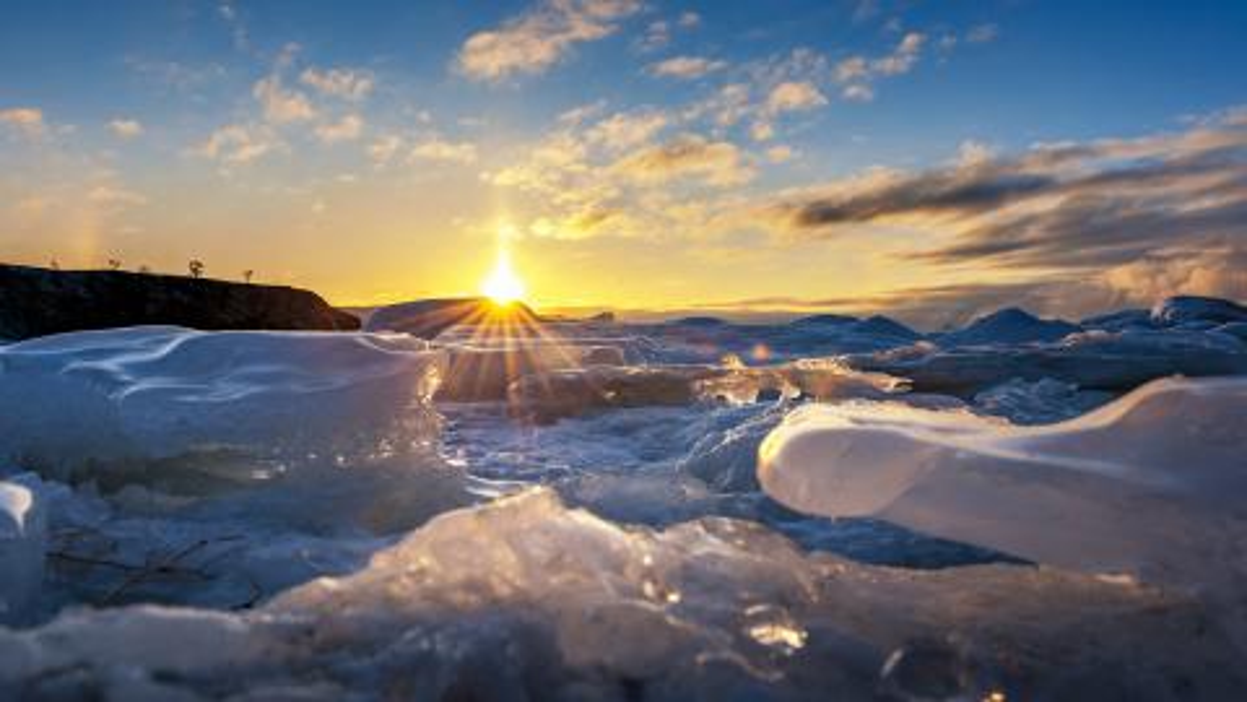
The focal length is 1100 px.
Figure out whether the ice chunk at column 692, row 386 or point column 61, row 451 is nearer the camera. Point column 61, row 451.
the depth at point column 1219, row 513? Approx. 2.00 m.
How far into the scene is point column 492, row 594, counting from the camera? Approx. 2.02 m.
